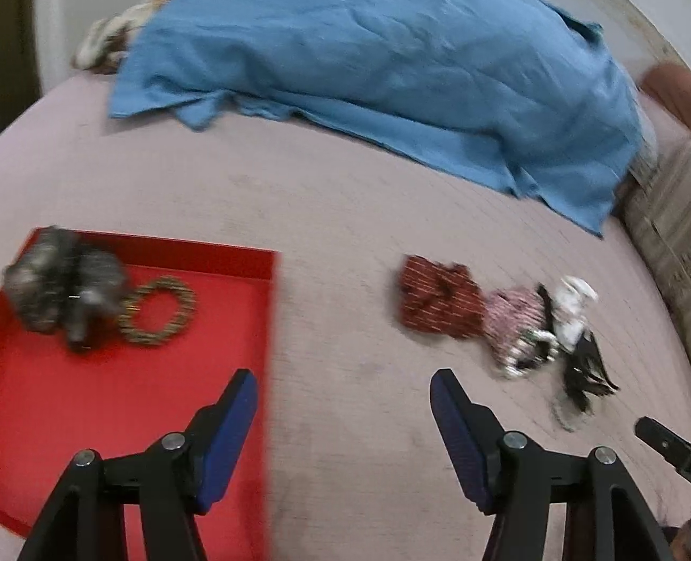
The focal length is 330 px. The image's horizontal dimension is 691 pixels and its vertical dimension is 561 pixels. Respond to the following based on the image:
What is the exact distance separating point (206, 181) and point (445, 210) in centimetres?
29.0

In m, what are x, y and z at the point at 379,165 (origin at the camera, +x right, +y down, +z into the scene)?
(0.047, -0.157, 0.428)

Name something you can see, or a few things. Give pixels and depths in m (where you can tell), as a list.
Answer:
- pink quilted bed (348, 231): 0.327 m
- red tray (28, 412)
- braided ring-shaped bracelet (158, 311)
- blue cloth (375, 54): 0.401 m

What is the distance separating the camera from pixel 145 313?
21.1 cm

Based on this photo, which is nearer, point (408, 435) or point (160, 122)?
point (408, 435)

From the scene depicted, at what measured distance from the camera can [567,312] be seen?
0.907 feet

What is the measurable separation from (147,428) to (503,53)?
63.0 cm

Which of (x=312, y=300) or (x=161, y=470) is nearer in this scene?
(x=161, y=470)

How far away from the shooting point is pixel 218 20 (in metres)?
0.38

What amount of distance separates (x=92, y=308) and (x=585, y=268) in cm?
60.3

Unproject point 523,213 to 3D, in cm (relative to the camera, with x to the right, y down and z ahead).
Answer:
(28.2, -10.7, 46.0)

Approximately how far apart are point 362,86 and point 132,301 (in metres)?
0.43

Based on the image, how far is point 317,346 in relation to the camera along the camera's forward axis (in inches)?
9.45

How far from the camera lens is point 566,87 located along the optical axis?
0.40 metres

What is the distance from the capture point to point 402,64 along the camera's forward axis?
41.0 centimetres

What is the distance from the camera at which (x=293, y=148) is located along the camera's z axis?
0.41 m

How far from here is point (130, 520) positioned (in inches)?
4.79

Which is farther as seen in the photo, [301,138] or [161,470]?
[301,138]
